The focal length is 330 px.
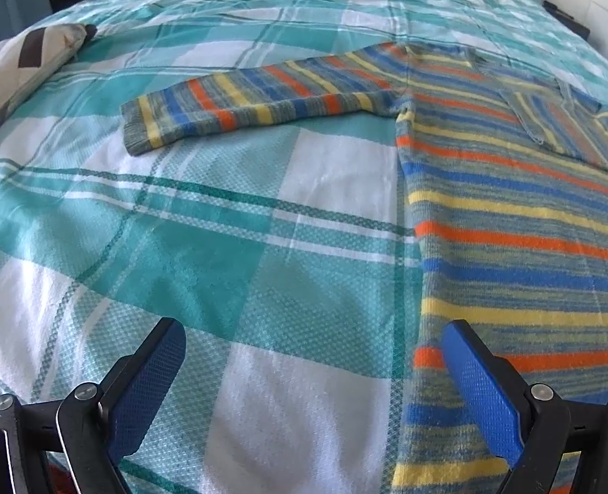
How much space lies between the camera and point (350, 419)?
12.6 centimetres

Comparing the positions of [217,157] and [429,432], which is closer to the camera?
[429,432]

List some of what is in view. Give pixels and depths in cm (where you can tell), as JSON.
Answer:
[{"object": "teal plaid bed", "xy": [208, 222], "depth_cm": 19.1}, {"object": "patterned pillow", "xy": [21, 61]}, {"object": "small striped sweater", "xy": [547, 271], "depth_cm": 16.7}]

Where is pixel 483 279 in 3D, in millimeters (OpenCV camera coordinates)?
(101, 19, 166)

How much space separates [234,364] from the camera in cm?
13.7

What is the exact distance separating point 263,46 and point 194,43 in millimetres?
99

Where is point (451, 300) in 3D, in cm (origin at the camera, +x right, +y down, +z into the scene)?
(7.6, 2.9, 15.8)

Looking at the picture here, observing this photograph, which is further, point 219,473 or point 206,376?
point 206,376

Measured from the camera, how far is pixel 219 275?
0.547 feet

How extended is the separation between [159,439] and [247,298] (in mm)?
80

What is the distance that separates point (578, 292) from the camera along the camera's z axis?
0.158 metres

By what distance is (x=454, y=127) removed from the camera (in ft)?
0.816

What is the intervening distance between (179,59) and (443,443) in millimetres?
419

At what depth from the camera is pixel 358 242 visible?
0.611 feet

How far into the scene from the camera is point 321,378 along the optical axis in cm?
13.7

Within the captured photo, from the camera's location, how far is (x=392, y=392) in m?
0.134

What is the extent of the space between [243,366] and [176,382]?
0.031 meters

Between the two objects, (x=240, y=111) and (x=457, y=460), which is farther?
(x=240, y=111)
